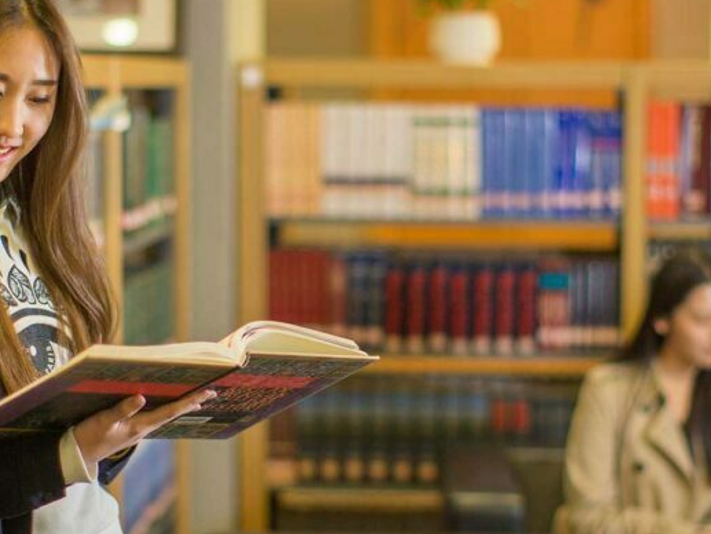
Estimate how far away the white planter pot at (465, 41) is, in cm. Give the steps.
Edges: (428, 37), (501, 37)
Real span: about 19.8 cm
Span in pixels = 501 - 428 = 73 px
Focal length: about 1530 px
Depth = focal length * real span / span in pixels = 1530 * 19.8 / 73 = 415.0 cm
